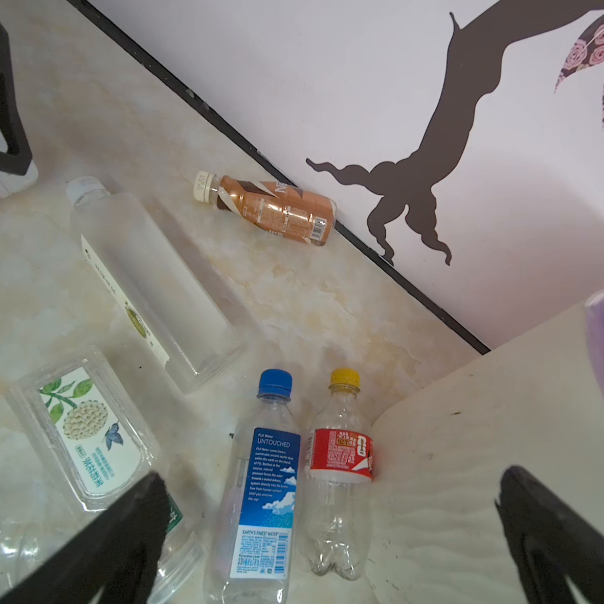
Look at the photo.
**Question:** To set a cup at the far left of the pair in the image, next to which object should it go, the yellow-cap bottle at pixel (x=339, y=467) or the leaf-label bottle at pixel (x=153, y=282)?
**Answer:** the leaf-label bottle

**Question:** Which way, right or left, should the leaf-label bottle at pixel (x=153, y=282) be pushed, as seen from the camera, to bring it to the middle of the picture?
**Answer:** right

**Question:** If you cropped rows off the bottom of the photo one at a time, which of the leaf-label bottle at pixel (x=153, y=282) or the yellow-cap bottle at pixel (x=339, y=467) would disappear first?
**Answer:** the yellow-cap bottle

**Question:** Working up from the photo's lower edge, would the leaf-label bottle at pixel (x=153, y=282) be met later than the yellow-cap bottle at pixel (x=339, y=467)?
**Answer:** yes

